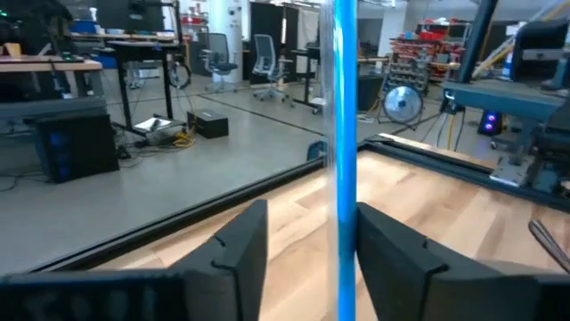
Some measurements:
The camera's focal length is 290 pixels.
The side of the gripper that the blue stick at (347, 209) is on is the right.
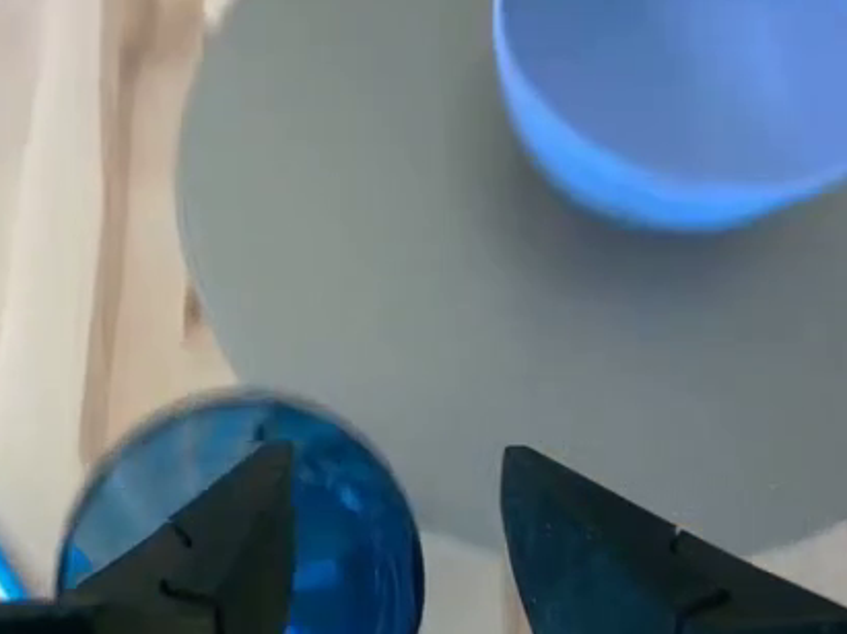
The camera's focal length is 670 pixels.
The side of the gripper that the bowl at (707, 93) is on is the right.
